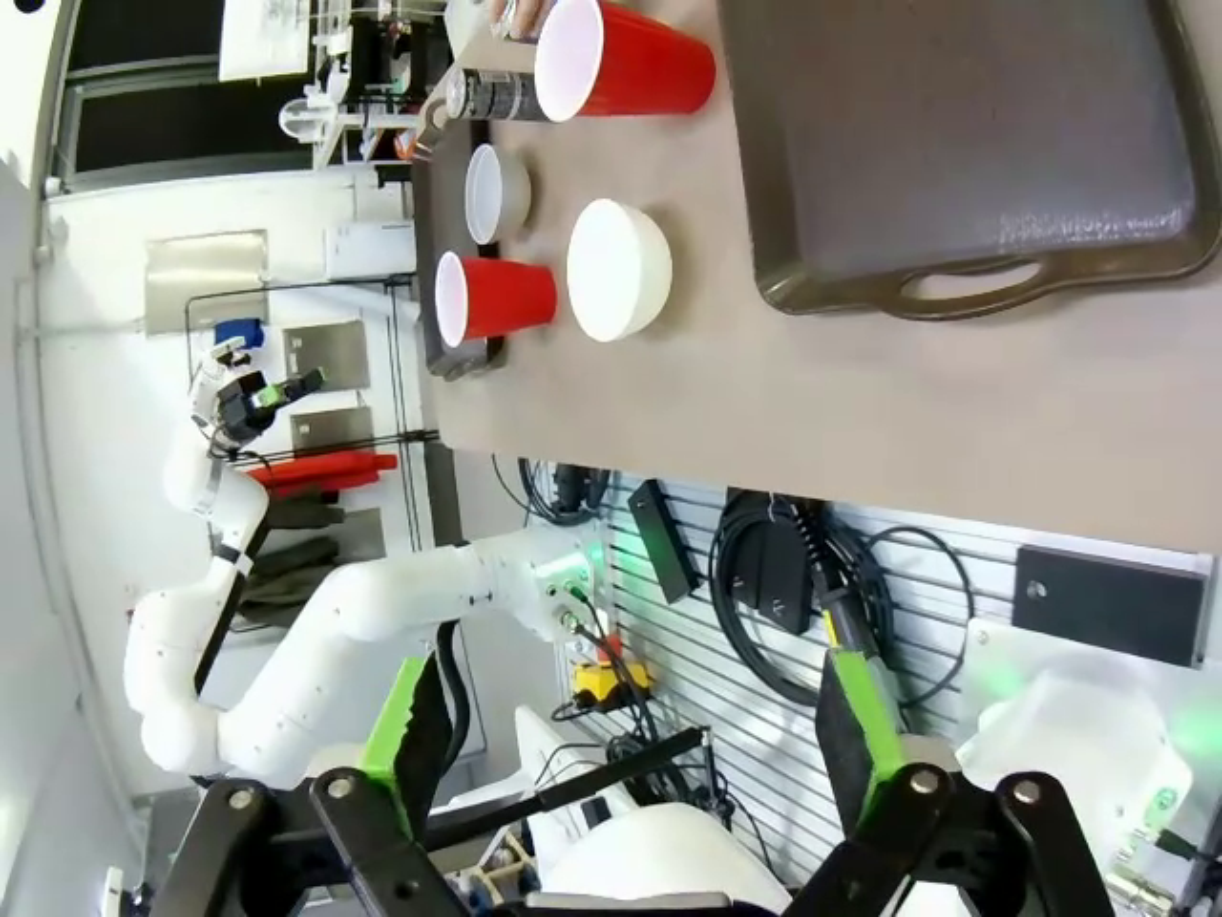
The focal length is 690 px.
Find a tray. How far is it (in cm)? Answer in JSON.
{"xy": [923, 138], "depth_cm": 31.7}
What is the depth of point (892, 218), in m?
0.347
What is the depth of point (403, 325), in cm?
420.8
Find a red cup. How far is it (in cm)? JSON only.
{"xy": [489, 297], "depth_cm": 67.1}
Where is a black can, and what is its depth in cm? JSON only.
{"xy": [478, 94], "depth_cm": 56.6}
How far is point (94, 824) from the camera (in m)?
2.877
